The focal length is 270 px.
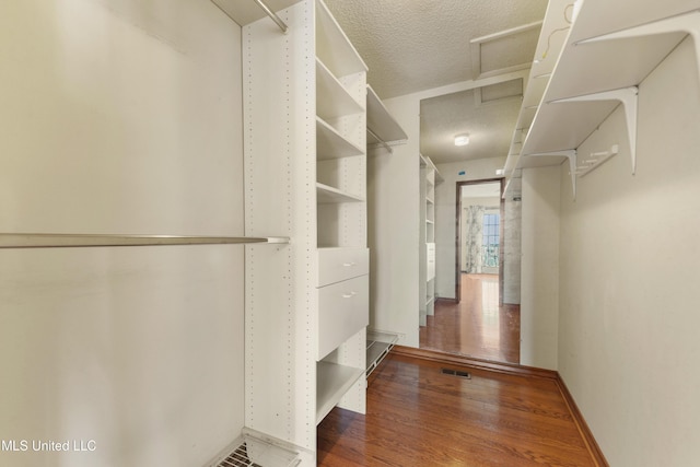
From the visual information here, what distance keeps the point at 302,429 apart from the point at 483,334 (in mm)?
2036

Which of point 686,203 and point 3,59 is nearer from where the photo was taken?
point 3,59

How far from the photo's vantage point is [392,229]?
2.58 metres

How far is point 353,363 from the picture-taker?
1.67 m

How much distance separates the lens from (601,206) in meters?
1.32

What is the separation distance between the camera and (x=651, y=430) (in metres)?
0.91

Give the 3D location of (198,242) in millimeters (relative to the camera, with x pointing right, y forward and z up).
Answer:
(-421, 750, -24)

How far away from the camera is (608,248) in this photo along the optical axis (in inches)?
48.8

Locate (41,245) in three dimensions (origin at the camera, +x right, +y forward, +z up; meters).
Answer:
(-0.54, 0.47, -0.02)

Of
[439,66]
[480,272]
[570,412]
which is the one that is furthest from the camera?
[480,272]

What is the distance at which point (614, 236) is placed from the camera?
1.19m

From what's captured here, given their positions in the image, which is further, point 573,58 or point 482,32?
point 482,32

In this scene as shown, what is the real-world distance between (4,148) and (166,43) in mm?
616

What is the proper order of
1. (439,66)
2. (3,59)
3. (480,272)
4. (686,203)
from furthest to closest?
1. (480,272)
2. (439,66)
3. (686,203)
4. (3,59)

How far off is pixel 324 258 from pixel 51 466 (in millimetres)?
947

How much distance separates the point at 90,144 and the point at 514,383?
106 inches

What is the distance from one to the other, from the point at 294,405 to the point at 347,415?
648 mm

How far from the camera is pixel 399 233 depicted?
2.55 meters

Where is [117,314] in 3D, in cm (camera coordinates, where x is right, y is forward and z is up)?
(-72, 83, -25)

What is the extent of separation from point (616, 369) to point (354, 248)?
1242 millimetres

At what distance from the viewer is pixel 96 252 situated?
2.61ft

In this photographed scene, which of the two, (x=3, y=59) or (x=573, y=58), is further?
(x=573, y=58)

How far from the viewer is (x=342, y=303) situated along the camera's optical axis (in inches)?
51.0
